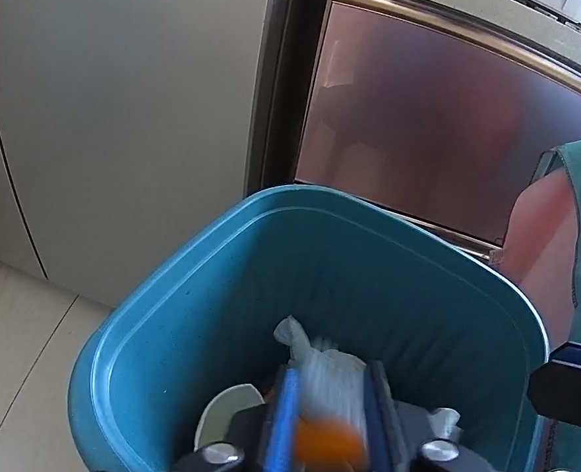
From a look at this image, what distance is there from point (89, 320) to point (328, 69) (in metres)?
0.781

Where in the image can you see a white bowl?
[220,412]

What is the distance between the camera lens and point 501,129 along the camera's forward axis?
1.609 ft

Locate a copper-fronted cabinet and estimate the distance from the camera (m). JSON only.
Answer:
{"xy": [425, 122], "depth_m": 0.523}

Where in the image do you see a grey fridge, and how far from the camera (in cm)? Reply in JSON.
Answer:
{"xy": [95, 43], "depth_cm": 45.7}

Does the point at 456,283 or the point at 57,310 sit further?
the point at 57,310

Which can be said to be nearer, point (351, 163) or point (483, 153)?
point (483, 153)

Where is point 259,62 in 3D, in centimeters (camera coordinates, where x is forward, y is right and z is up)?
(44.0, -3.9, 20.0)

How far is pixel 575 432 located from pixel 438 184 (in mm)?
490

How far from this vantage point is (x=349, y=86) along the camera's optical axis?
0.522m

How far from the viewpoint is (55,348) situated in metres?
0.821

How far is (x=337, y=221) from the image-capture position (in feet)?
0.809

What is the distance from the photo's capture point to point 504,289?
0.207 metres

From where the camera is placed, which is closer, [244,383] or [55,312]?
[244,383]

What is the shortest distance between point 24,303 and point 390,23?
102.2 centimetres

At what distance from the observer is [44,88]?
20.54 inches

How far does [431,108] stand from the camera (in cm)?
50.7

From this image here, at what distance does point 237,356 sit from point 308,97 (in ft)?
1.300

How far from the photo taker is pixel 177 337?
20.9cm

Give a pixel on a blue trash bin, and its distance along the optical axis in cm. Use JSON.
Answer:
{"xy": [141, 372], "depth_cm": 18.4}

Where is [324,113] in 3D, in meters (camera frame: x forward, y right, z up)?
(0.559, 0.046, 0.176)
